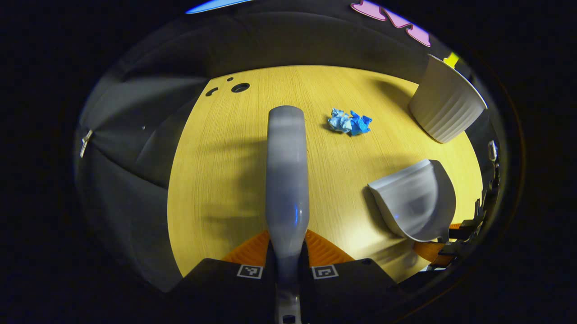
Is the crumpled blue paper at less than 10 cm from the camera? True or false? false
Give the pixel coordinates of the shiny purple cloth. not in frame
Point to the desktop. (x=216, y=179)
